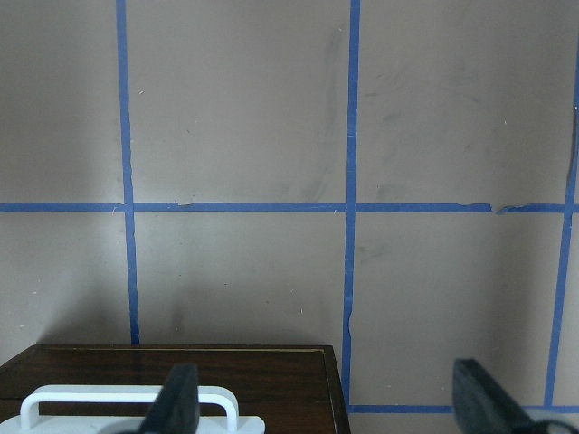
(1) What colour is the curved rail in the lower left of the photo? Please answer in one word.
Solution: White
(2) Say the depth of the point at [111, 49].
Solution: 0.444m.
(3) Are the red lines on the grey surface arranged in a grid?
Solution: The lines do form a grid, but they are blue rather than red.
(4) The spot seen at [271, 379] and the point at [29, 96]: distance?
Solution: 0.396m.
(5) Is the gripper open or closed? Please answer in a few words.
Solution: The gripper is open.
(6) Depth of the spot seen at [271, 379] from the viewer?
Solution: 0.411m.
